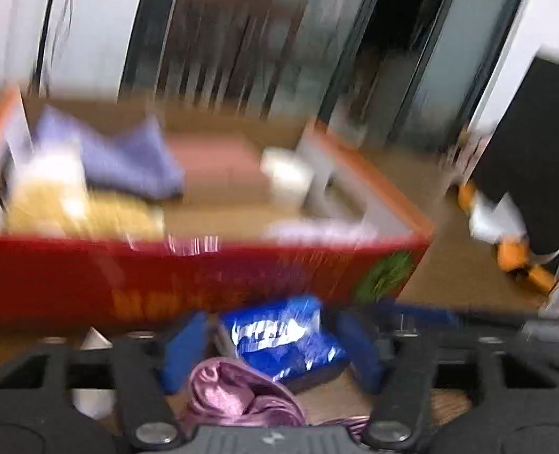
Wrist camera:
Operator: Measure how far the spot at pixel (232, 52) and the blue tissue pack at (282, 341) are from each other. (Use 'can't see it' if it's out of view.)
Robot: A string stretched from the spot at pixel (232, 52) to the blue tissue pack at (282, 341) would measure 1423mm.
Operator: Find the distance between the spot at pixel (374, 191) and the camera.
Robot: Measured from the camera, the spot at pixel (374, 191) is 361mm away.
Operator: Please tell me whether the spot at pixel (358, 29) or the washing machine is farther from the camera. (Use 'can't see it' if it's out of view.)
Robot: can't see it
